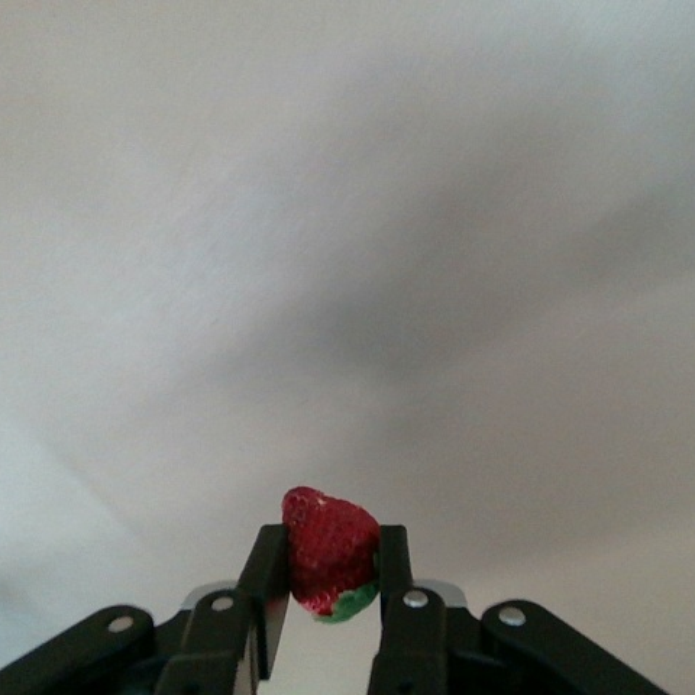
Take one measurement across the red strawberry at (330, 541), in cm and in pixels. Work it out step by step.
Actual span ≈ 3.3 cm
Opposite edges: (330, 497), (330, 621)
Apparent span = 621 − 497 = 124 px
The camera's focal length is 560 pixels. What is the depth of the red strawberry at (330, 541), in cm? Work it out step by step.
Distance = focal length × actual span / apparent span = 560 × 3.3 / 124 = 14.9 cm
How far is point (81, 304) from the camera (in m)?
0.33
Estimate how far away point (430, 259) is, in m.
0.26
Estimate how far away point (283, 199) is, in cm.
26.9
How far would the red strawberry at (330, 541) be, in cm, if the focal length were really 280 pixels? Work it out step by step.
Distance = focal length × actual span / apparent span = 280 × 3.3 / 124 = 7.5 cm
